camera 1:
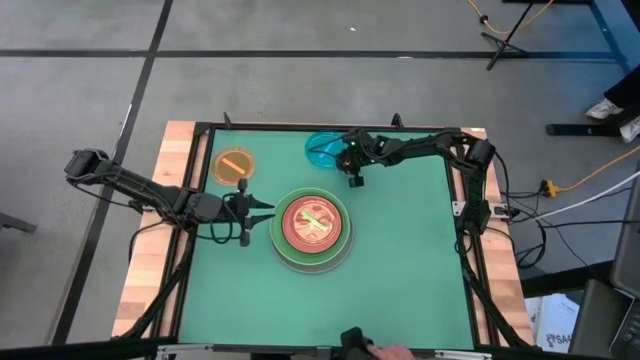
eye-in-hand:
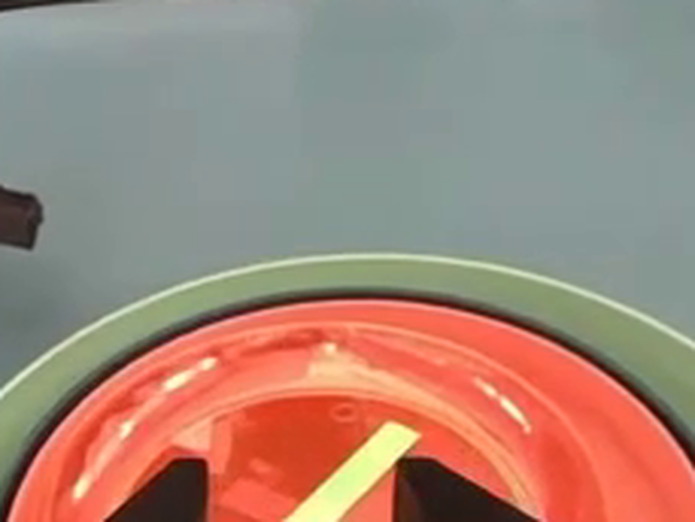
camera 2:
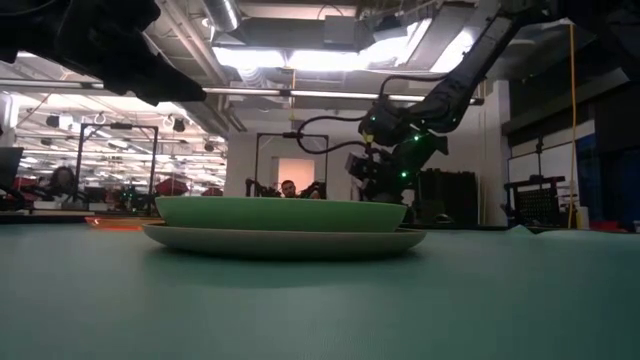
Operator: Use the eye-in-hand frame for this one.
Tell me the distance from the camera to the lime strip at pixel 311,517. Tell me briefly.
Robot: 28.7 cm, roughly.
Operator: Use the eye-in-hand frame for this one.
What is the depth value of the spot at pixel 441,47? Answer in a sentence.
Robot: It's 60.7 cm away.
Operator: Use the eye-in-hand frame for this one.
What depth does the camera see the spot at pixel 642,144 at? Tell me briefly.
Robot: Somewhere near 50.1 cm.
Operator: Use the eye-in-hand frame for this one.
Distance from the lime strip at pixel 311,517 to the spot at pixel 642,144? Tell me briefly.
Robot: About 29.2 cm apart.
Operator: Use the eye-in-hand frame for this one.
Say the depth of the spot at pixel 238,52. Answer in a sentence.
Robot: Its depth is about 61.6 cm.
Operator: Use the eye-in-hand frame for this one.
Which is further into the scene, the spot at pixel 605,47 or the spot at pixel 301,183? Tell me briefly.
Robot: The spot at pixel 605,47.
